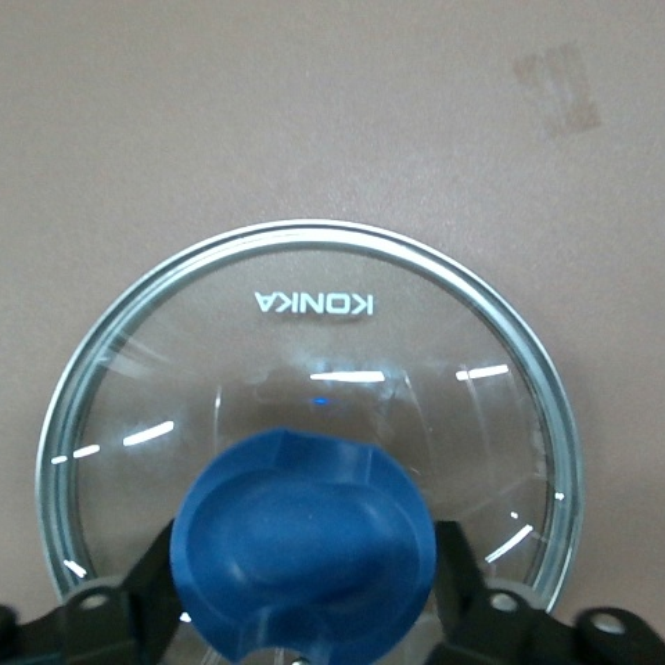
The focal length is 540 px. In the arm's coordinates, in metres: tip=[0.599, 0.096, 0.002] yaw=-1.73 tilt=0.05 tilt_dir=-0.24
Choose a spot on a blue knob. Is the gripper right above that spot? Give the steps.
Blue knob: pixel (304, 553)
Going straight down, the gripper lands at: (315, 541)
Error right in the image ≈ 0.001 m
Error up in the image ≈ 0.014 m (measured in the arm's xy plane; from this camera angle, the point appears below the landing spot)
Image right, in the arm's axes = (cos(yaw), sin(yaw)) = (cos(-1.73), sin(-1.73)) = (-0.159, -0.987)
Image up, in the arm's axes = (-sin(yaw), cos(yaw)) = (0.987, -0.159)
Move = error right × image right + error up × image up = 0.001 × (-0.159, -0.987) + 0.014 × (0.987, -0.159) = (0.014, -0.003) m
Target = tip + move = (0.599, 0.096) + (0.014, -0.003) = (0.613, 0.093) m
Length of the move = √(0.014² + (-0.003)²) = 0.014 m
Lined up (within 0.02 m)? 0.014 < 0.02, so yes
